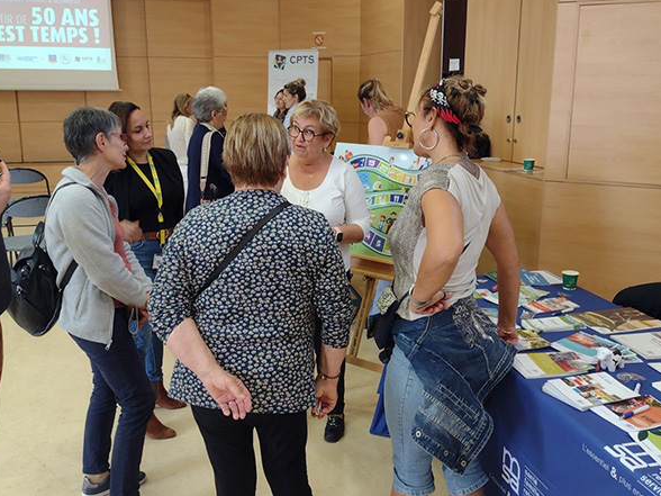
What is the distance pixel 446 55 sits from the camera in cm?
600

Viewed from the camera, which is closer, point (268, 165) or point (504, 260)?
point (268, 165)

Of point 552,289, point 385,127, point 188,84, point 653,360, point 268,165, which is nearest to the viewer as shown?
point 268,165

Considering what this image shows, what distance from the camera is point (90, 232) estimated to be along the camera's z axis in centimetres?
207

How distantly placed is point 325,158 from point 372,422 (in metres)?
1.36

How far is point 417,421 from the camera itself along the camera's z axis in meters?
1.86

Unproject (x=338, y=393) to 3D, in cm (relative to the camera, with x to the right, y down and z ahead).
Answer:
(4, 74, 300)

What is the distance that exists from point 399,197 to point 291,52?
515cm

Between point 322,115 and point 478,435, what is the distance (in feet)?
4.90

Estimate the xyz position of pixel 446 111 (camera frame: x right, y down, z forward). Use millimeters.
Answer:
(368, -429, 1843)

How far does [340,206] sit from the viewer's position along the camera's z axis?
8.98 ft

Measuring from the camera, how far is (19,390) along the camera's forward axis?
3.53m

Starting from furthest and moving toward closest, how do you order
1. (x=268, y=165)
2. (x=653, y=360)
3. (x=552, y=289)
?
(x=552, y=289)
(x=653, y=360)
(x=268, y=165)

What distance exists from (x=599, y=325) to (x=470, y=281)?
73 centimetres

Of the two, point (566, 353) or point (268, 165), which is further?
point (566, 353)

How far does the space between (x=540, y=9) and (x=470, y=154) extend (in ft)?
8.95

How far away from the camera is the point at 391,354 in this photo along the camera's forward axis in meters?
2.02

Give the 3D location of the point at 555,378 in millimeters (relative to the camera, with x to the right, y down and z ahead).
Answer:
(728, 421, 1888)

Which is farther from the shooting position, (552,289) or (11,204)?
(11,204)

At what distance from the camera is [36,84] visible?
26.8 ft

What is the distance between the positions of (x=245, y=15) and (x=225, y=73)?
0.90 meters

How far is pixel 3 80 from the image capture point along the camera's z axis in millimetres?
8030

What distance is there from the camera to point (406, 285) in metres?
1.90
